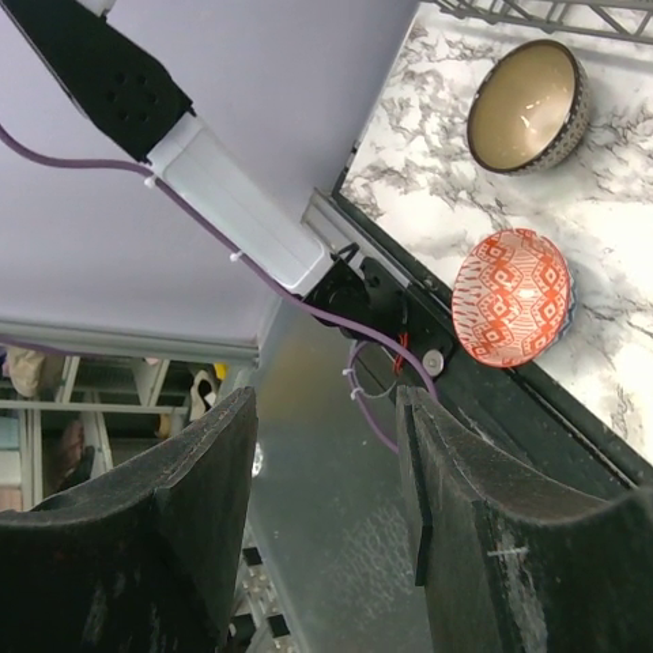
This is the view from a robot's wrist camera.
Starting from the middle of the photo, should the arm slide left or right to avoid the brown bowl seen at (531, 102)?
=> Left
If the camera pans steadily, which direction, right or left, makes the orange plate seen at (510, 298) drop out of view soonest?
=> Left
